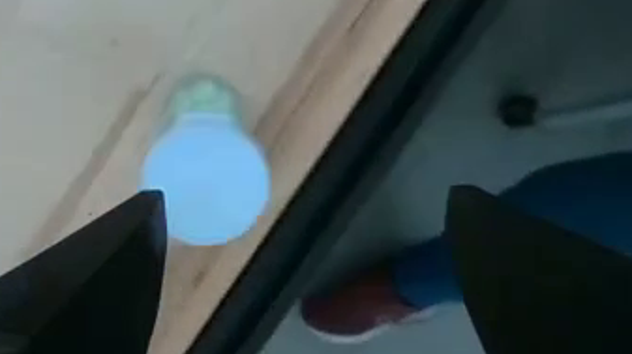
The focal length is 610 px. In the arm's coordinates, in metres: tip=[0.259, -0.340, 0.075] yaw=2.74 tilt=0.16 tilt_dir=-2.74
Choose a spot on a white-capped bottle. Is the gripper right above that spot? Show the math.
White-capped bottle: at (203, 169)
Where the gripper would land: (251, 112)
Offset right in the image ≈ -0.017 m
Offset up in the image ≈ 0.002 m
Image right, in the arm's axes = (cos(yaw), sin(yaw)) = (cos(2.74), sin(2.74)) = (-0.920, 0.391)
Image up, in the arm's axes = (-sin(yaw), cos(yaw)) = (-0.391, -0.920)
Move = offset right × image right + offset up × image up = -0.017 × (-0.920, 0.391) + 0.002 × (-0.391, -0.920) = (0.015, -0.008) m
Target = tip + move = (0.259, -0.340) + (0.015, -0.008) = (0.274, -0.348) m
Length of the move = √(0.015² + (-0.008)²) = 0.017 m
Lined up (within 0.02 m)? 0.017 < 0.02, so yes
